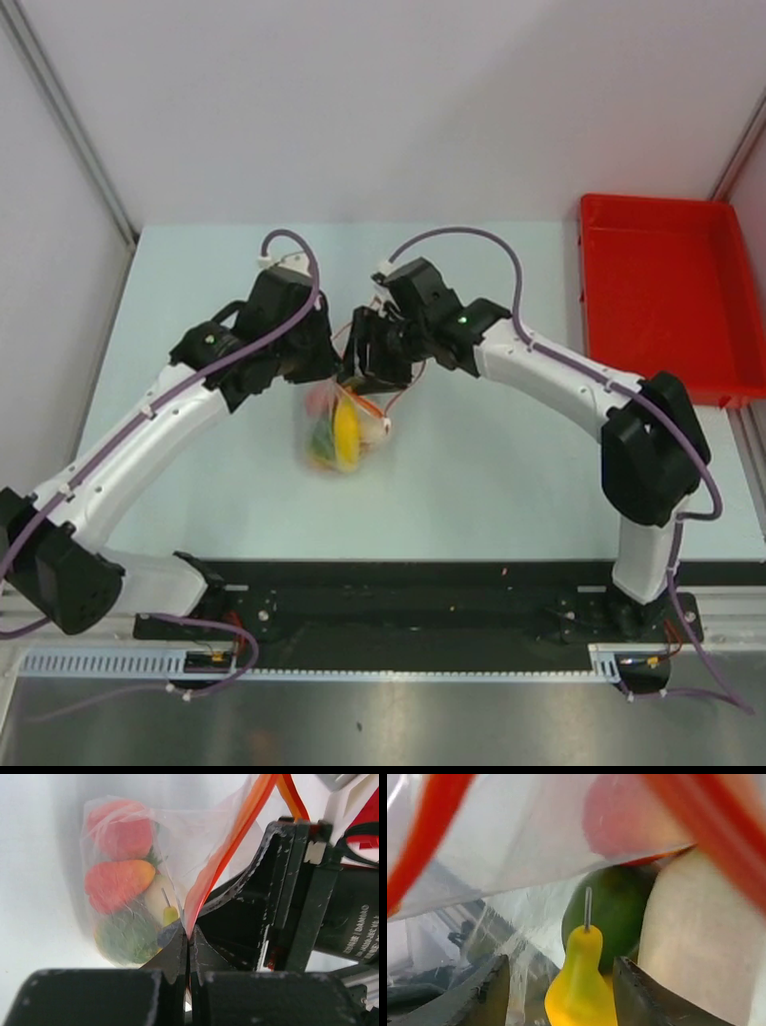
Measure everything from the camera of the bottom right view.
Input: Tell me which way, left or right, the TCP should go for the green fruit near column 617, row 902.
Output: Right, as far as I can tell.
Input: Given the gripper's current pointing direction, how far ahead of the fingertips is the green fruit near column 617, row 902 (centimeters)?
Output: Roughly 6.7 cm ahead of the tips.
